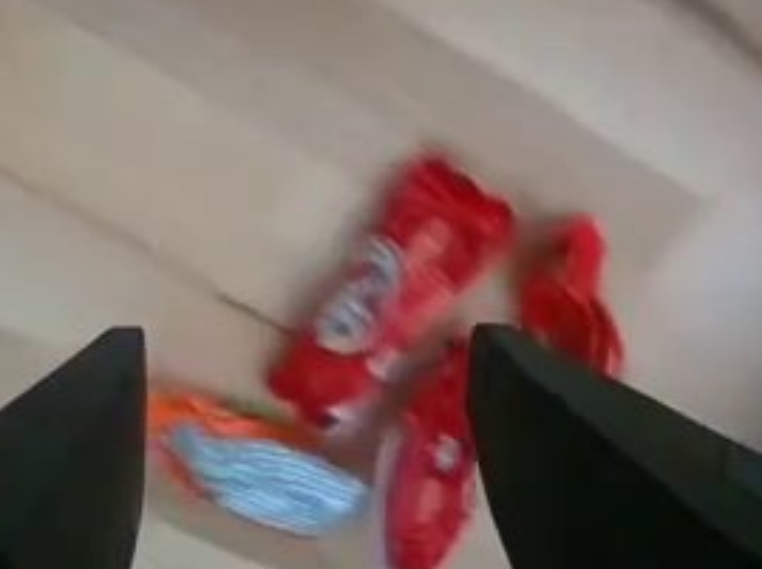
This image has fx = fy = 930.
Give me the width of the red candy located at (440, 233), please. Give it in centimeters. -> 2.8 cm
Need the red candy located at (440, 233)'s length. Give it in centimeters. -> 8.3 cm
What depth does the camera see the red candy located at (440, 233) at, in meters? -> 0.243 m
